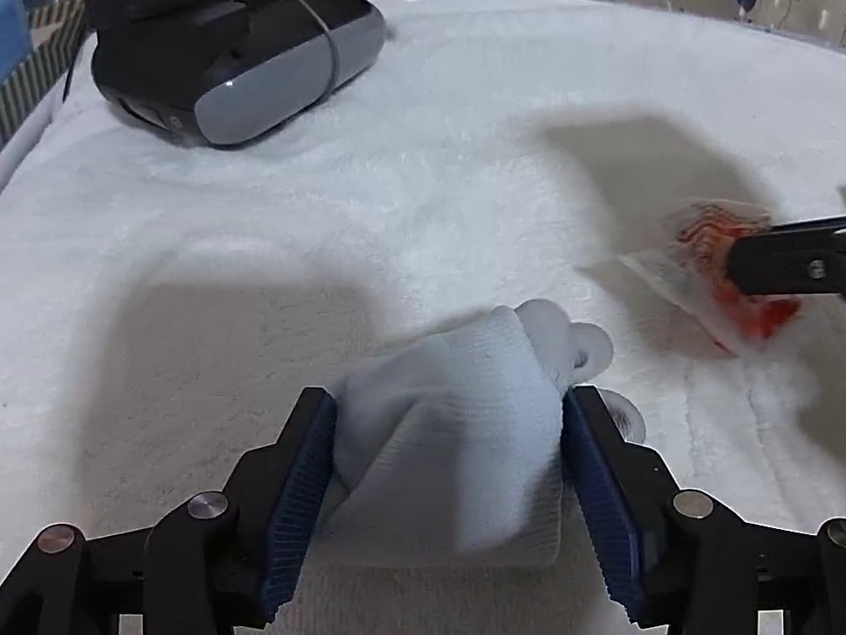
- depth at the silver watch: No silver watch in view
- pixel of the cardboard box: No cardboard box visible
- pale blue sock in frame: Yes
